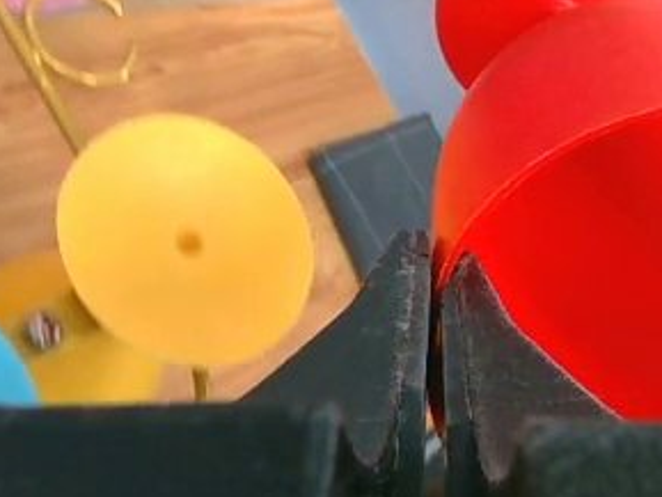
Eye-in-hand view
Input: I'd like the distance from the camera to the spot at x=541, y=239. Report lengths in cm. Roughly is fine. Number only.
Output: 17
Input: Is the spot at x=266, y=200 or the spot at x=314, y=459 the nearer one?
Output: spot at x=314, y=459
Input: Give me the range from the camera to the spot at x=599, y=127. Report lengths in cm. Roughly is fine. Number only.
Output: 11
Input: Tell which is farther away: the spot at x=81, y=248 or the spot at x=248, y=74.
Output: spot at x=248, y=74
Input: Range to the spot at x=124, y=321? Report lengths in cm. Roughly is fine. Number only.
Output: 23
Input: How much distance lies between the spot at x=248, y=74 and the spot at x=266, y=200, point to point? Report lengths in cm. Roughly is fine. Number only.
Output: 55
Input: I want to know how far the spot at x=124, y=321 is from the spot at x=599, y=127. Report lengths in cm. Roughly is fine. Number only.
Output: 15
